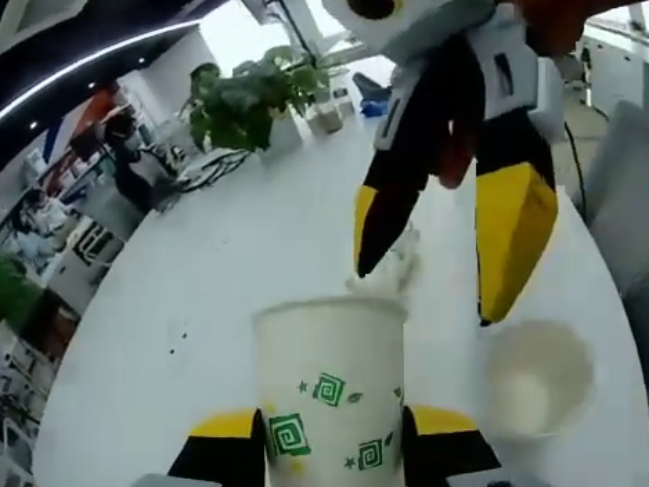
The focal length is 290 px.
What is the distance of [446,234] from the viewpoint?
1.170 ft

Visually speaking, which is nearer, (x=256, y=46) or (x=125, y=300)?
(x=125, y=300)

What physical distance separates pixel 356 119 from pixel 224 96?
36.4 centimetres

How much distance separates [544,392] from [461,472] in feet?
0.699

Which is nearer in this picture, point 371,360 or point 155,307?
point 371,360

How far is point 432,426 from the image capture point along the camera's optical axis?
0.262 ft

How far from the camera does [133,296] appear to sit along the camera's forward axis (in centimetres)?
58.2

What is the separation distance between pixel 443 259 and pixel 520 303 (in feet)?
0.359

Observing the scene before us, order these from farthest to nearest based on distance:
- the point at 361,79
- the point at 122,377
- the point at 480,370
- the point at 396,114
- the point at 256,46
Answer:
1. the point at 256,46
2. the point at 361,79
3. the point at 122,377
4. the point at 480,370
5. the point at 396,114

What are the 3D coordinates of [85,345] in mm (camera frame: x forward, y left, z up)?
(550, 642, -247)

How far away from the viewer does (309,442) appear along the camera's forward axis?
0.078 meters

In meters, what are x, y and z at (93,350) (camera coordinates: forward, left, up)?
(0.512, 0.567, -0.241)

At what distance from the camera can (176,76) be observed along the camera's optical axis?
4.832 meters

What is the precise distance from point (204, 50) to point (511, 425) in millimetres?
6478

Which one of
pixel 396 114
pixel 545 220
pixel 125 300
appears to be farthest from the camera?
pixel 125 300

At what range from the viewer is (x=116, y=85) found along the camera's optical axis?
13.908 ft

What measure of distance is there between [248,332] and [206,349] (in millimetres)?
74

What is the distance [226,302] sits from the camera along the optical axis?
1.405 ft

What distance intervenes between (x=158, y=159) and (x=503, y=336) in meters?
1.849

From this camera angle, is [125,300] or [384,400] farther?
[125,300]

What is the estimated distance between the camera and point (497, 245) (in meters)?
0.079

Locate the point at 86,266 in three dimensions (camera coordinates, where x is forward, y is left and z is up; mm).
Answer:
(1931, 2078, -131)

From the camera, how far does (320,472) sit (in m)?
0.073
